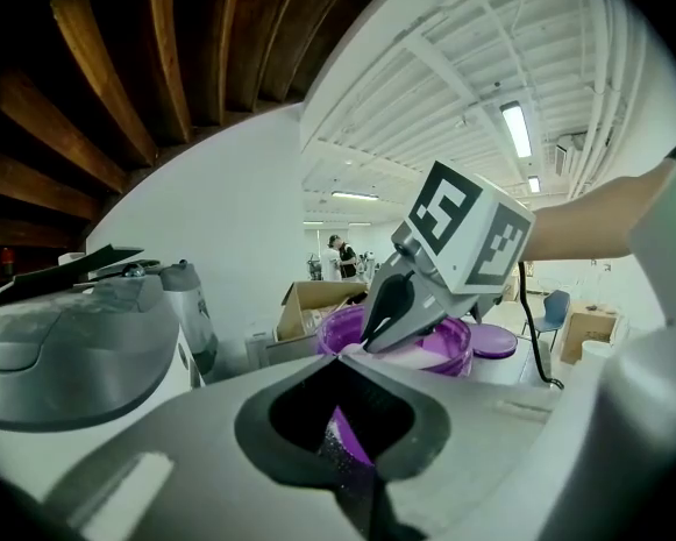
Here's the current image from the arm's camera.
Can you tell how far the spot at pixel [367, 176] is from the camera?
3.16 m
Tell me how far into the scene the spot at pixel [363, 361] sits, measured from the camera.
0.10 m
Range to the spot at pixel [216, 182]?
0.99 m
distance from camera to the spot at pixel [290, 149]?
1.27 m
So how far is the spot at pixel [290, 149] from the spot at pixel [474, 161]?
3.01 m
Which one is closer up, the spot at pixel [315, 307] or the spot at pixel [343, 179]?
the spot at pixel [315, 307]
Need depth of the spot at pixel [474, 161] from the camera.
2.26 m
how far away is the spot at pixel [216, 182] from the spot at pixel [367, 176]
2.87 m
